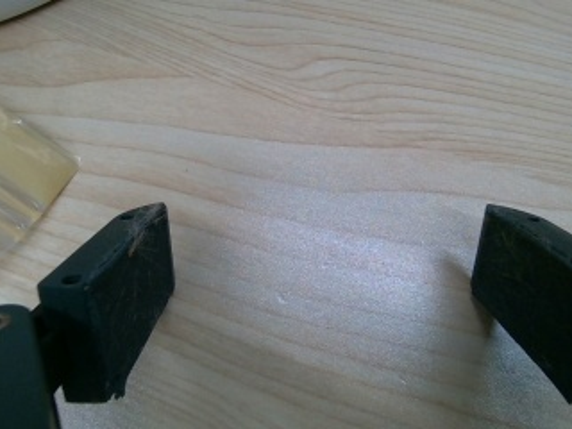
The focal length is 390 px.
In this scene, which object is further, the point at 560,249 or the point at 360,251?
the point at 360,251

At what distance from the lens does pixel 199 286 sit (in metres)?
0.102

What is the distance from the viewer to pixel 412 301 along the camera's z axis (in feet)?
0.330

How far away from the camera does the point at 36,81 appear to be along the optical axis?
136 millimetres

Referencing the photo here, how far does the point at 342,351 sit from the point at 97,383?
0.179 ft

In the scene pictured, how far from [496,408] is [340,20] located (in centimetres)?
13.7

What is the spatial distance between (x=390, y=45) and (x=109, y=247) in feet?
0.403

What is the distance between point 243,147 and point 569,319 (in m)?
0.093

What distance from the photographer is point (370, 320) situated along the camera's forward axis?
0.098m

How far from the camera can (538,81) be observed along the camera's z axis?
0.135 meters

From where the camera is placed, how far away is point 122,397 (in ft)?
0.297

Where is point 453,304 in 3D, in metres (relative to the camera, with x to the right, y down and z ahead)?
(0.043, 0.023, 0.100)

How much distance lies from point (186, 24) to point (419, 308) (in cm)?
13.1

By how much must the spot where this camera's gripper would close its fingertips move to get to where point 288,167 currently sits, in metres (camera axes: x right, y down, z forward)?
(-0.009, -0.021, 0.007)

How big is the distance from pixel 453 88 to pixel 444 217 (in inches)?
2.02

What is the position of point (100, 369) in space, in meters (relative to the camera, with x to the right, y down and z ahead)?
(-0.030, 0.025, 0.064)

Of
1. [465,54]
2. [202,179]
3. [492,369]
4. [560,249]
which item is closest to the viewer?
[560,249]

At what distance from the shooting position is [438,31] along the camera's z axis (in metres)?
0.147

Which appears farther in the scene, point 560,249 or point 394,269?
point 394,269

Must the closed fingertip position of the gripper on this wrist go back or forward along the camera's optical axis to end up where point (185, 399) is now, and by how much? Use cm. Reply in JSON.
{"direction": "back", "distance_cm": 2.2}

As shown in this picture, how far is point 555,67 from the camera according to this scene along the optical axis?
13.9cm

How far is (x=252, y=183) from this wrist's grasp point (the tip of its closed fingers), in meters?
0.026

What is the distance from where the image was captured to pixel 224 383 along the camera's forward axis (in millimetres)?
92

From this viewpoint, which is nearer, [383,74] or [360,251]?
[360,251]

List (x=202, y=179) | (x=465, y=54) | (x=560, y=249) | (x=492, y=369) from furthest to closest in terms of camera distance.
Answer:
1. (x=465, y=54)
2. (x=202, y=179)
3. (x=492, y=369)
4. (x=560, y=249)

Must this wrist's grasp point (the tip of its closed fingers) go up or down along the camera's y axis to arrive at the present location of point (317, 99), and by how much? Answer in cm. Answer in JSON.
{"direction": "up", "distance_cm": 4.6}

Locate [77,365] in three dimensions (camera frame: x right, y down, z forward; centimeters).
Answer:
(-3.4, 2.5, 6.4)
